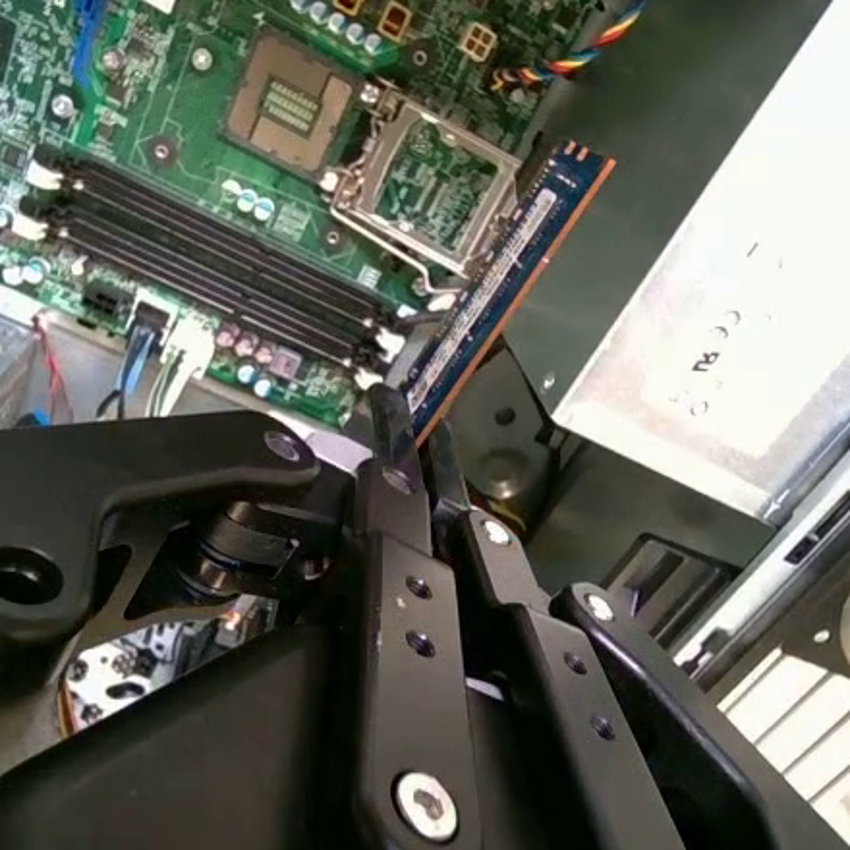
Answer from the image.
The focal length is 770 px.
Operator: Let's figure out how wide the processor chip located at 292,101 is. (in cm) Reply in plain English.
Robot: The processor chip located at 292,101 has a width of 4.0 centimetres.
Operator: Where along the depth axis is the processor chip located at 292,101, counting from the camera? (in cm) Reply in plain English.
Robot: Relative to the camera, the processor chip located at 292,101 sits at a depth of 29.2 centimetres.
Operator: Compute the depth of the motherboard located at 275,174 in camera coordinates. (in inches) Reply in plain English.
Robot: In camera coordinates, the motherboard located at 275,174 has a depth of 12.0 inches.
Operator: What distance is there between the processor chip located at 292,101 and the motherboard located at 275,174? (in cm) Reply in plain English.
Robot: A string stretched from the processor chip located at 292,101 to the motherboard located at 275,174 would measure 2.8 centimetres.
